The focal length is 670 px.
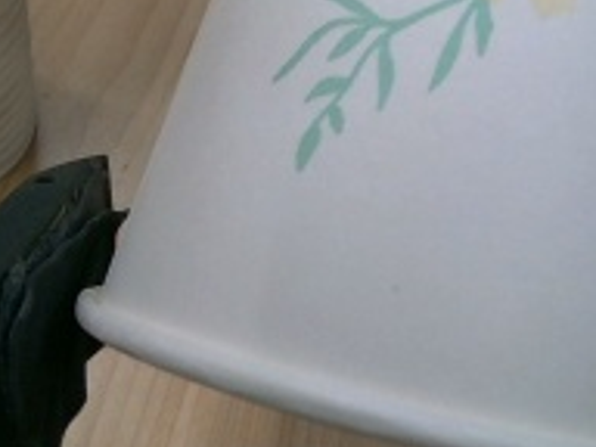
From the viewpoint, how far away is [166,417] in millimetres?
182

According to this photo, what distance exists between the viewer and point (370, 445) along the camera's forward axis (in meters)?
0.19

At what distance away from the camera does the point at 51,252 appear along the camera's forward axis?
73 millimetres

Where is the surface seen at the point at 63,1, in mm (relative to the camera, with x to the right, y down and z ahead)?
(-92, -88, 259)

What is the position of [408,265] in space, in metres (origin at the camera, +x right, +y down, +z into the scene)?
(0.009, 0.003, 0.058)

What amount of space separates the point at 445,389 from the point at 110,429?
0.14 meters

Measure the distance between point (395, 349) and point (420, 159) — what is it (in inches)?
0.64

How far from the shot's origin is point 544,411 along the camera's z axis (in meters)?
0.06

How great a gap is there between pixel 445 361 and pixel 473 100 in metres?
0.02

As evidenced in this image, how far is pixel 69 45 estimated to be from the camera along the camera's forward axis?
0.813ft

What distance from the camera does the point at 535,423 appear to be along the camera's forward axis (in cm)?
5.7

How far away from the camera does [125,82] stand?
244mm

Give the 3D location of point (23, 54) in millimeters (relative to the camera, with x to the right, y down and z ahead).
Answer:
(-79, -49, 189)

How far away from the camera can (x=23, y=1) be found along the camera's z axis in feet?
0.59

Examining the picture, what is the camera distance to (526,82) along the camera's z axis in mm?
57
